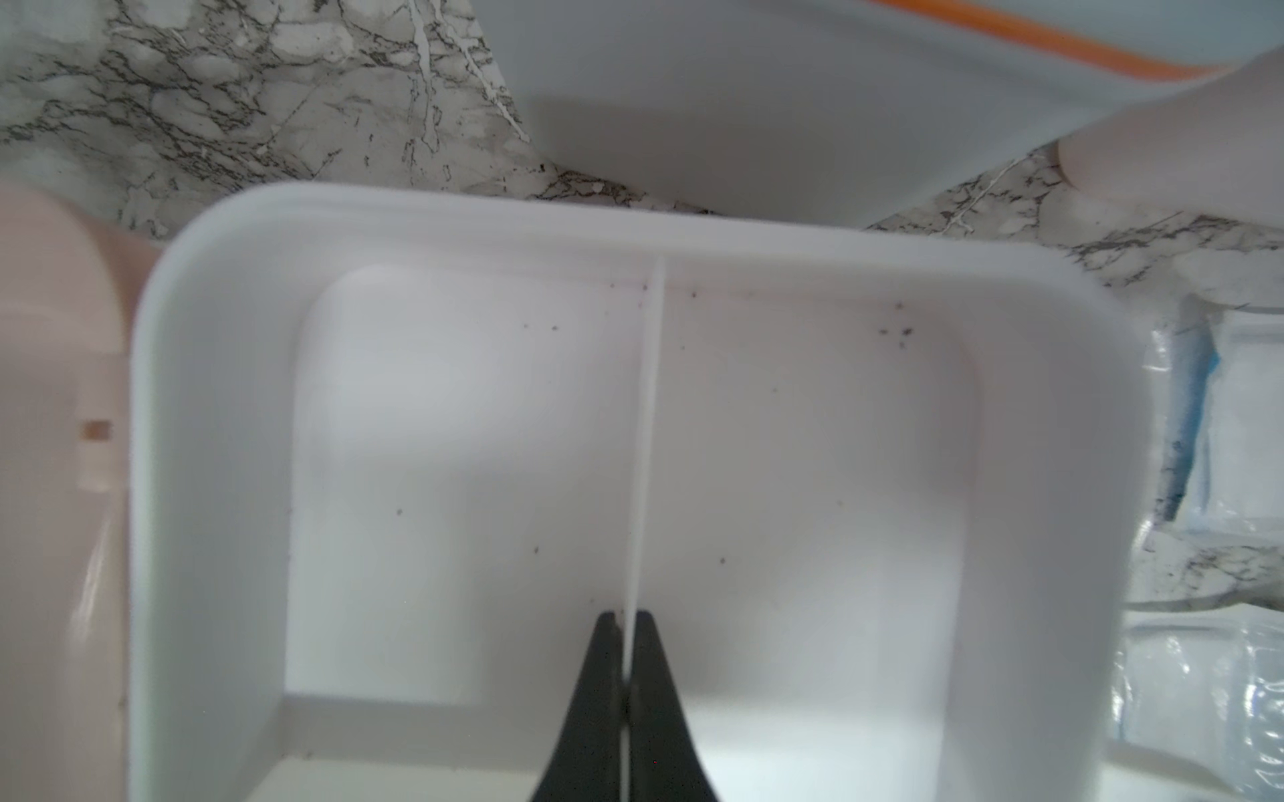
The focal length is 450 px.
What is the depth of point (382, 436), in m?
0.098
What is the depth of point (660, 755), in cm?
6.0
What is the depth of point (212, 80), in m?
0.194
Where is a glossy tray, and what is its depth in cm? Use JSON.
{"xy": [452, 452], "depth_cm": 9.9}
